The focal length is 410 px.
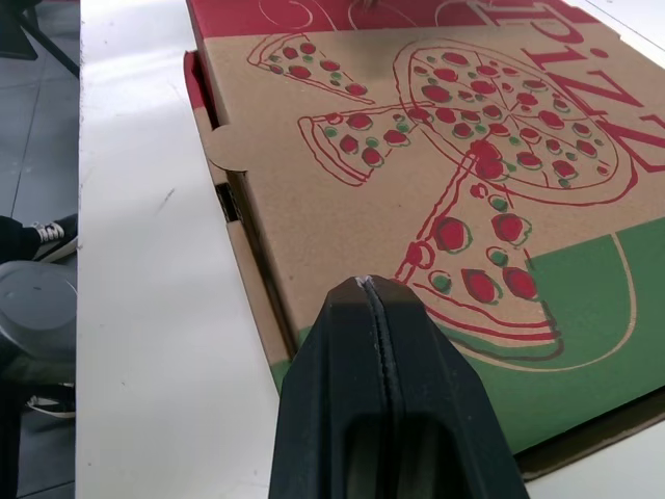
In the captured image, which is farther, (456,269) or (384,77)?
(384,77)

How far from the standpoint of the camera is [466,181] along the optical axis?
0.427 feet

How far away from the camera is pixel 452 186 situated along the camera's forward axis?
0.131 m

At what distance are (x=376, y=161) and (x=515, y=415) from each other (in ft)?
0.278

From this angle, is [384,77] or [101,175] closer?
[384,77]

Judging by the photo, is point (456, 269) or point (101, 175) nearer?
point (456, 269)

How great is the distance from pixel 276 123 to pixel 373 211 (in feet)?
0.157

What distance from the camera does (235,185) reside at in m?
0.123

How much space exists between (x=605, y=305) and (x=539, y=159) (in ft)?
0.189

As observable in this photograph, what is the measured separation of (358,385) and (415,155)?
0.311 feet

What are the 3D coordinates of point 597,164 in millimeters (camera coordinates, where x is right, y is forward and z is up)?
(96, 145, 31)

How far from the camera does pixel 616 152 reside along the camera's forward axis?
15.1 centimetres

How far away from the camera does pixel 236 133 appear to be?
132 millimetres

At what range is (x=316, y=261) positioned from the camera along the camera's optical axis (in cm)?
10.9

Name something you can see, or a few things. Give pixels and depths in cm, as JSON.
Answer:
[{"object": "lid", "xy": [343, 234], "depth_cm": 11.5}]

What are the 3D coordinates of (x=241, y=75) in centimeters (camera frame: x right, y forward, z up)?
(-3.4, 14.8, 6.4)

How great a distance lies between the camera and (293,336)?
0.096m

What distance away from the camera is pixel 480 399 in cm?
6.2
